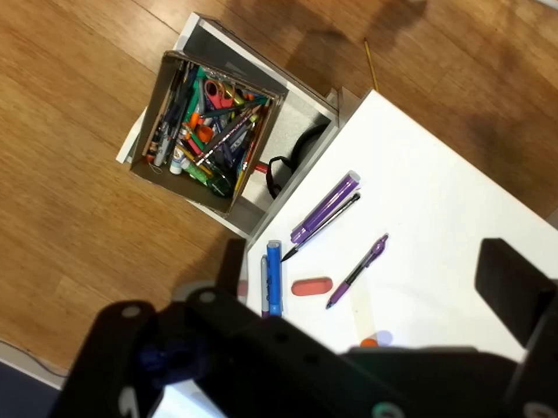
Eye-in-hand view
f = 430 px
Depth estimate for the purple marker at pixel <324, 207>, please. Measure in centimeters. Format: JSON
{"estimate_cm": 54.6}
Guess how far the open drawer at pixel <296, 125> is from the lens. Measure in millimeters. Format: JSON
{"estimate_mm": 927}
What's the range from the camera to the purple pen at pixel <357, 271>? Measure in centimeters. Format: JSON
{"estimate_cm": 58.3}
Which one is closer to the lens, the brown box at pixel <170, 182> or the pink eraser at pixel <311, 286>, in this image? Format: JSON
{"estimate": "pink eraser"}
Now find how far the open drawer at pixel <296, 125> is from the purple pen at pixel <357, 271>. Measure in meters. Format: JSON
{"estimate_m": 0.441}
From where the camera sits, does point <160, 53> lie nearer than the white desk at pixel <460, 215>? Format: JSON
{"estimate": false}
